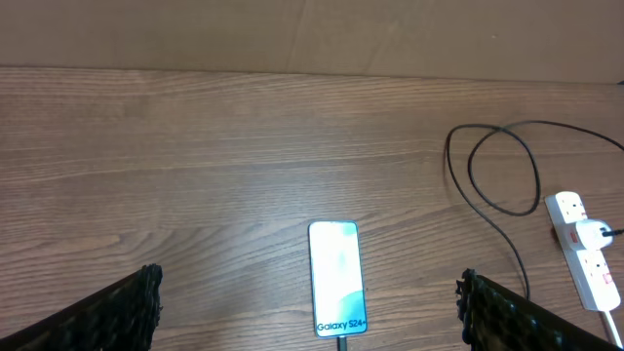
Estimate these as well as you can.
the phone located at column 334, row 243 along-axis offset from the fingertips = 30.9 centimeters
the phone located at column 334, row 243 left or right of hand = right
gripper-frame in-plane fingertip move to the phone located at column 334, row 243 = right 3.3 centimeters, down 22.5 centimeters
